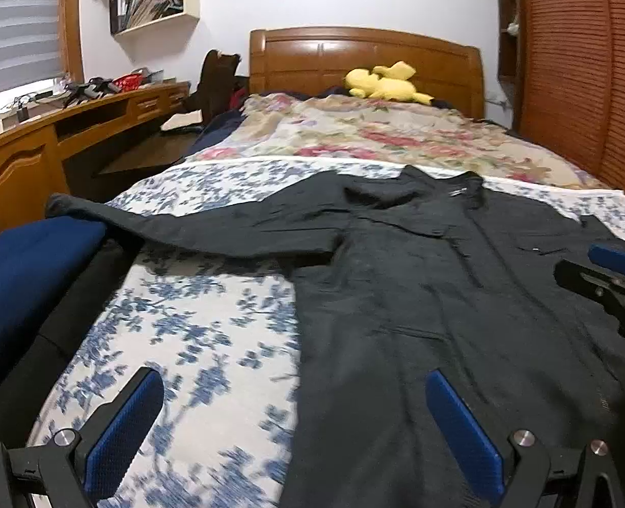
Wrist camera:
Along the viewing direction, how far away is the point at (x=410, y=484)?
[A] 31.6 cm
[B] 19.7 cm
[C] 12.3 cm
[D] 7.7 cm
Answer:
C
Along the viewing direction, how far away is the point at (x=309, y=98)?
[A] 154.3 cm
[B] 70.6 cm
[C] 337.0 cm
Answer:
A
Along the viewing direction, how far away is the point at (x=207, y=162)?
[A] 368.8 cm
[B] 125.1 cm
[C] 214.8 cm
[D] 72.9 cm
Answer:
D
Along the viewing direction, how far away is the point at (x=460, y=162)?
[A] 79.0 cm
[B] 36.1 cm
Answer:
A
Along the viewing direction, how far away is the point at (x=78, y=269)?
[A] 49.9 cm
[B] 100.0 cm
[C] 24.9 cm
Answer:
C
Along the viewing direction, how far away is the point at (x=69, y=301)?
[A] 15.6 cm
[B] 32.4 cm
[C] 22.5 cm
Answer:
C
